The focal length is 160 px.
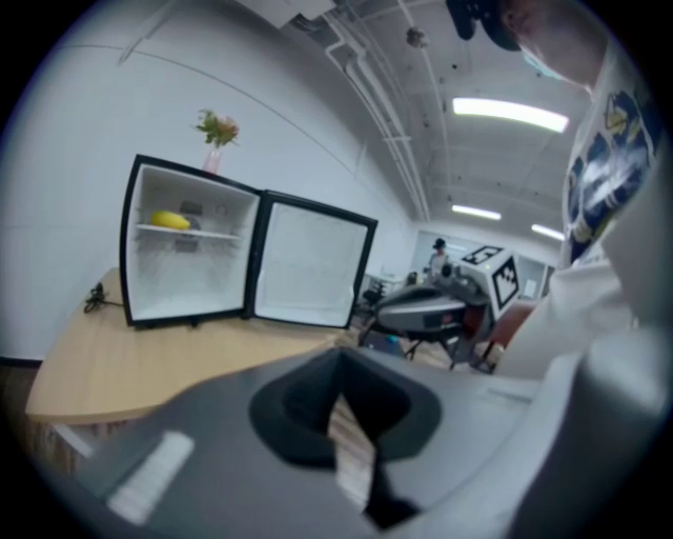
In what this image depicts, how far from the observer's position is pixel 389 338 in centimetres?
137.5

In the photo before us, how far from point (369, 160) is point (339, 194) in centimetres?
101.9

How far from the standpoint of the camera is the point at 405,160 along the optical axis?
2.28 meters

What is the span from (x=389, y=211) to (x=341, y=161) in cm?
188.3

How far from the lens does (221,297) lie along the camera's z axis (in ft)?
1.83

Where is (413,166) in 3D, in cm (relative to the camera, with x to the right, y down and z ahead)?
(130.8, -177.6, 231.1)

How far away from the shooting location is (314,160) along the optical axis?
1468 millimetres

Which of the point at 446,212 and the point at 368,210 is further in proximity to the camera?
the point at 446,212

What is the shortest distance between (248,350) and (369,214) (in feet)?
8.73

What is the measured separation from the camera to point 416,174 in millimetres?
2533

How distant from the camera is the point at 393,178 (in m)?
3.12

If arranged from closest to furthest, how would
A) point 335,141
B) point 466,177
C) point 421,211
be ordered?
1. point 335,141
2. point 466,177
3. point 421,211

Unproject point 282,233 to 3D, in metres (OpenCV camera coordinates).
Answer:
(-0.185, -0.121, 0.503)

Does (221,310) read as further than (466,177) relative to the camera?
No

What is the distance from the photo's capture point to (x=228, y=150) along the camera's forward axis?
83.2 cm

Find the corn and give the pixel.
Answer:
[169, 221]

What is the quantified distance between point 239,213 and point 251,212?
11.5 centimetres

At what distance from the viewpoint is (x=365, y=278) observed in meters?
3.08
